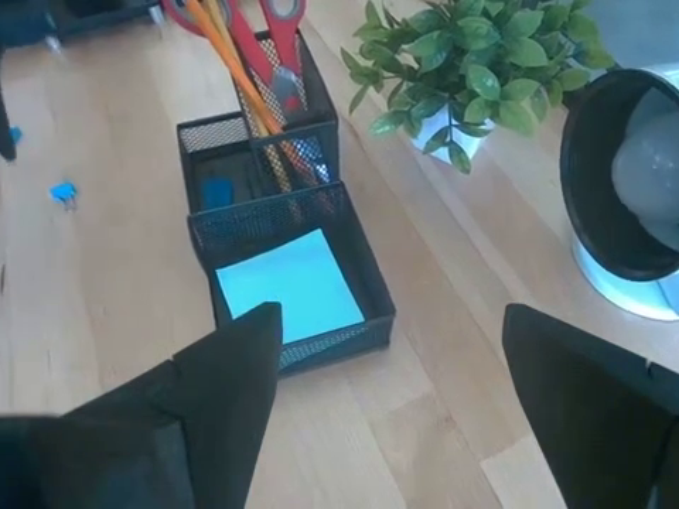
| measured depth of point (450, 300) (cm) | 31 |
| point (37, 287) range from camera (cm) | 33 |
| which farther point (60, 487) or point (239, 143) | point (239, 143) |
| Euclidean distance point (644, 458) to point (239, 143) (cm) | 36 |
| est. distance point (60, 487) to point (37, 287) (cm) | 34 |
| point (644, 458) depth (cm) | 6 |
